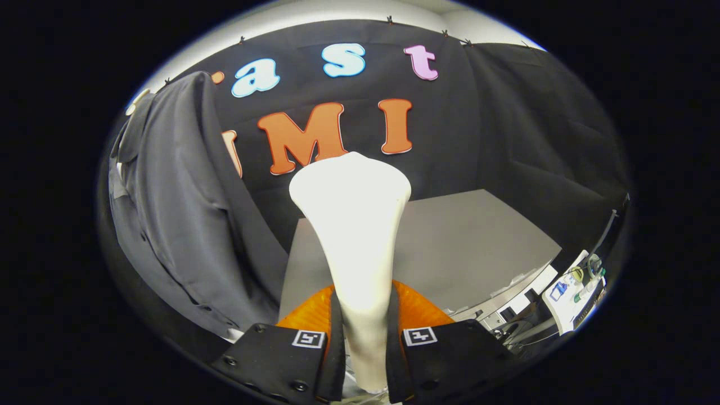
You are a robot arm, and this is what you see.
- camera range to the white garment steamer located at (355, 225) (mm): 116
- distance camera to the surface at (285, 170) (mm): 779
- true distance the white garment steamer located at (355, 225) to the surface at (465, 203) (mm): 428
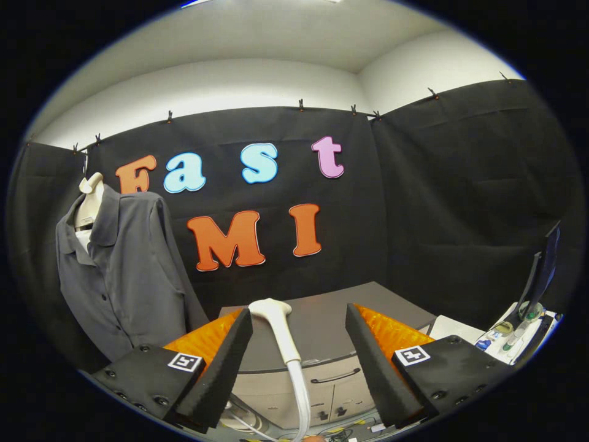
- camera range to the grey tabletop located at (329, 318) (mm): 476
- distance camera to the garment steamer located at (283, 337) (mm): 366
- true distance the garment steamer located at (283, 337) to the surface at (304, 156) (mm): 1068
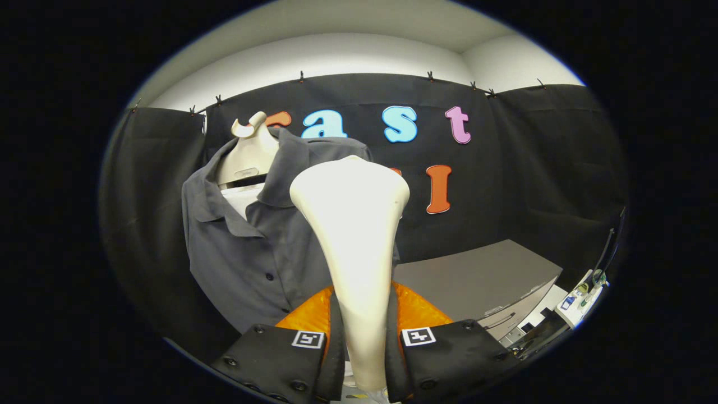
- camera range to the dress form located at (250, 151) (mm): 271
- distance camera to the steamer located at (353, 235) (mm): 115
- true distance the steamer located at (353, 235) to the dress form located at (250, 151) (mm): 288
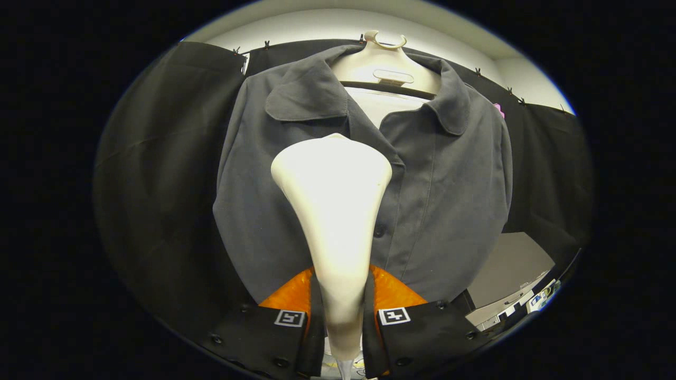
- camera range to the white garment steamer located at (332, 195) (mm): 117
- distance camera to the surface at (245, 190) (mm): 197
- true distance the surface at (415, 149) to the dark grey collared shirt located at (443, 200) (mm): 83
